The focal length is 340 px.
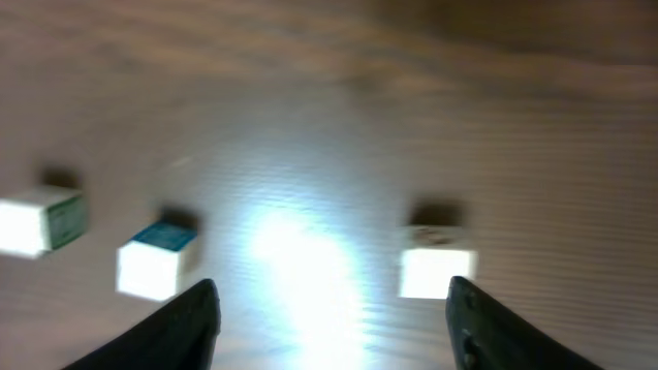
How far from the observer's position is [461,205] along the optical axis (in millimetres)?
192

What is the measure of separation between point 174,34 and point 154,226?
114 millimetres

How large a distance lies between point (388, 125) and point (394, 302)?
111 mm

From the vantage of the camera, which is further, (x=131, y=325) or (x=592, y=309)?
(x=131, y=325)

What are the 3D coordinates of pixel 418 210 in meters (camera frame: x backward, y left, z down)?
(-0.195, -0.052, 0.015)

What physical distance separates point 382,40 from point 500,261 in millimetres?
144

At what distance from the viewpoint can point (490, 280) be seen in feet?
0.666

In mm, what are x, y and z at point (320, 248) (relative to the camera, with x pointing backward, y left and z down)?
(-208, 5, 39)

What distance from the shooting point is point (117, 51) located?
18.6cm

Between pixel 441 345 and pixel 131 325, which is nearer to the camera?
pixel 441 345

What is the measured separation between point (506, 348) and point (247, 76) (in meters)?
0.169

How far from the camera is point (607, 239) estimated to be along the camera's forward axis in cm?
18.9

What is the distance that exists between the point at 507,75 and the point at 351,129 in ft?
0.278

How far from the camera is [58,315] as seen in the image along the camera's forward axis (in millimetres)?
243

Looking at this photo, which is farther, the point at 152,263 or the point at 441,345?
the point at 441,345

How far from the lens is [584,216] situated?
0.187 meters

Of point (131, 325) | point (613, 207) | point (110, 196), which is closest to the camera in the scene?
point (613, 207)

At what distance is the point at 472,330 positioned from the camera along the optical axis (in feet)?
0.260

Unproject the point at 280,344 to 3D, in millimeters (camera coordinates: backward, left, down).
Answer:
(-231, 34, 110)

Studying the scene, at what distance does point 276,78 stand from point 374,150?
2.64 inches

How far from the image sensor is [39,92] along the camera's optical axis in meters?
0.197

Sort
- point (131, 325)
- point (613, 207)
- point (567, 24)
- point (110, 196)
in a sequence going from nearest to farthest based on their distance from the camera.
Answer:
point (567, 24)
point (613, 207)
point (110, 196)
point (131, 325)

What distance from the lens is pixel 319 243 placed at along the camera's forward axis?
0.207 m
